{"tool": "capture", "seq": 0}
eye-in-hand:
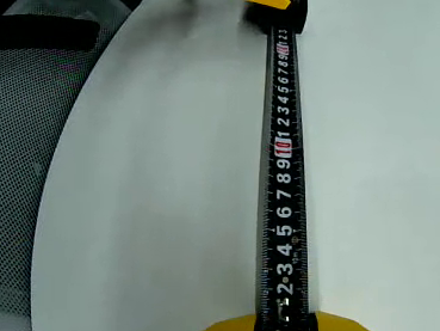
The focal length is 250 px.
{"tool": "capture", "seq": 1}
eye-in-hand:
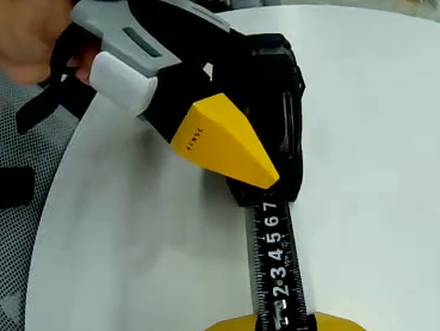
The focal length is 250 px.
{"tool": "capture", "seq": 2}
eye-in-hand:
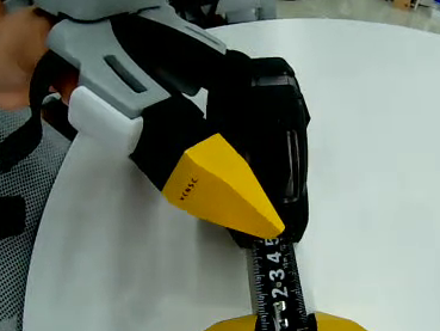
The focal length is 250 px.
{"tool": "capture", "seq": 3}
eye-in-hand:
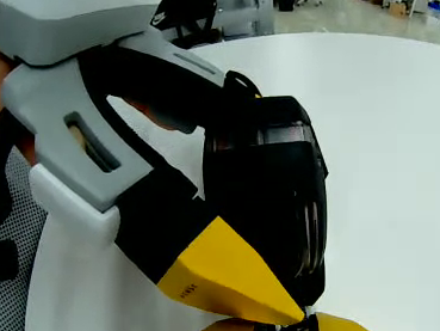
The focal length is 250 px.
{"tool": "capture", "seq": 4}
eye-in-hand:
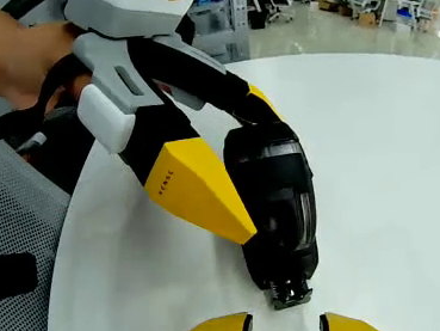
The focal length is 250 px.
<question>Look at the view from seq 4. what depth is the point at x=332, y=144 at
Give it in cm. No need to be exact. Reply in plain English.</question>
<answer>Measured from the camera, the point at x=332, y=144 is 25 cm away.</answer>
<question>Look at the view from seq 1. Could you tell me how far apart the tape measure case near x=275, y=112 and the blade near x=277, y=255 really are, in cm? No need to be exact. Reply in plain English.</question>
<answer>Measured in 3D, the distance from the tape measure case near x=275, y=112 to the blade near x=277, y=255 is 7 cm.</answer>
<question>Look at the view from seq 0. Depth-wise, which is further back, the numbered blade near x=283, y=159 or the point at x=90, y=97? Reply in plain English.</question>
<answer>When the numbered blade near x=283, y=159 and the point at x=90, y=97 are compared by camera distance, the farther is the point at x=90, y=97.</answer>
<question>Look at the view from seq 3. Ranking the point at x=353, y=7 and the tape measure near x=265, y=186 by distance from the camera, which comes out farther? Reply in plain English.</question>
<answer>Of the point at x=353, y=7 and the tape measure near x=265, y=186, the camera is farther from the point at x=353, y=7.</answer>
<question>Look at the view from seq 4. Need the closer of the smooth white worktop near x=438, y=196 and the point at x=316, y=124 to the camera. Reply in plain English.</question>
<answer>Depth-wise, of the smooth white worktop near x=438, y=196 and the point at x=316, y=124, the nearer is the smooth white worktop near x=438, y=196.</answer>
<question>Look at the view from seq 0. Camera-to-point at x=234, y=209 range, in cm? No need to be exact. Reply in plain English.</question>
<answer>The camera depth at the point at x=234, y=209 is 15 cm.</answer>
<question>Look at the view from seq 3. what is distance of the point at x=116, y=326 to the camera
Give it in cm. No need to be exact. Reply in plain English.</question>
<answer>The point at x=116, y=326 appears at a camera distance of 13 cm.</answer>
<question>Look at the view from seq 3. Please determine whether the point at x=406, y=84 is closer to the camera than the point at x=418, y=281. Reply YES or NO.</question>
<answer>NO</answer>
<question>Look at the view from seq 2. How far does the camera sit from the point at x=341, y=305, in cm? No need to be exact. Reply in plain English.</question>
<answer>Relative to the camera, the point at x=341, y=305 sits at a depth of 11 cm.</answer>
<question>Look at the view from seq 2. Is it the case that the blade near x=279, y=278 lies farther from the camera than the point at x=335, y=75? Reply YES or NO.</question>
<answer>NO</answer>
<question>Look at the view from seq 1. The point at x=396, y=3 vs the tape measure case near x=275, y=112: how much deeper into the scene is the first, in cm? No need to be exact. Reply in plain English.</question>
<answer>Measured from the camera, the point at x=396, y=3 sits behind the tape measure case near x=275, y=112 by 218 cm.</answer>
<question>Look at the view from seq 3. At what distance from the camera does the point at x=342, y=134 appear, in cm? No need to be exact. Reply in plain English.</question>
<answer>The point at x=342, y=134 lies at roughly 20 cm from the camera.</answer>
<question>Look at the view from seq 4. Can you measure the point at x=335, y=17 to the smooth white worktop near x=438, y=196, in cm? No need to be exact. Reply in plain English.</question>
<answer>The segment joining the point at x=335, y=17 and the smooth white worktop near x=438, y=196 has a length of 466 cm.</answer>
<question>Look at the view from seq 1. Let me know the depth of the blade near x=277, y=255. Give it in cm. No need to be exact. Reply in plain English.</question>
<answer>The camera sees the blade near x=277, y=255 at a depth of 12 cm.</answer>
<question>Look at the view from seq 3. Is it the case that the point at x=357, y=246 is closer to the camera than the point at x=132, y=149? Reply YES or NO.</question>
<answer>NO</answer>
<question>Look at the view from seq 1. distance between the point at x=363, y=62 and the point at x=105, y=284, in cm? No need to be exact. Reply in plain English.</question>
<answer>Between the point at x=363, y=62 and the point at x=105, y=284, the distance is 33 cm.</answer>
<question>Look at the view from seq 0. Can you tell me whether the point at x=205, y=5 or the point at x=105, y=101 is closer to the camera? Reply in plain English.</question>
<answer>Of the point at x=205, y=5 and the point at x=105, y=101, nearest the camera position is the point at x=105, y=101.</answer>
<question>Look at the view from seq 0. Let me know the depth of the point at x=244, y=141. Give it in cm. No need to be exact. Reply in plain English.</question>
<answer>The distance between the lens and the point at x=244, y=141 is 17 cm.</answer>
